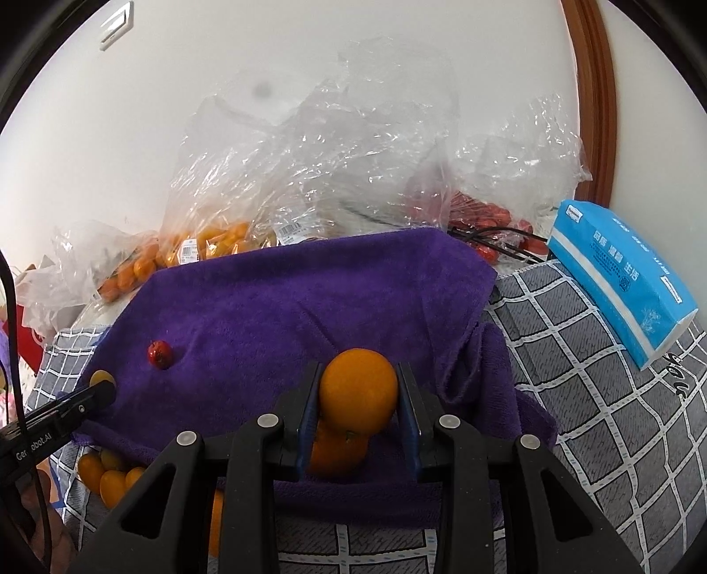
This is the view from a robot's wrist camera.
How much farther point (342, 398) is than point (283, 425) from the camera: 2 cm.
The additional distance from the camera to point (272, 364), beyond point (263, 455), is 12 cm.
A straight line from point (283, 425) to point (516, 126) would be 41 cm long.
The distance from point (272, 364) to point (342, 398) is 10 cm.
The distance of point (507, 292) from point (478, 152) is about 23 cm.
Point (516, 126) appears at a camera distance of 26 cm.
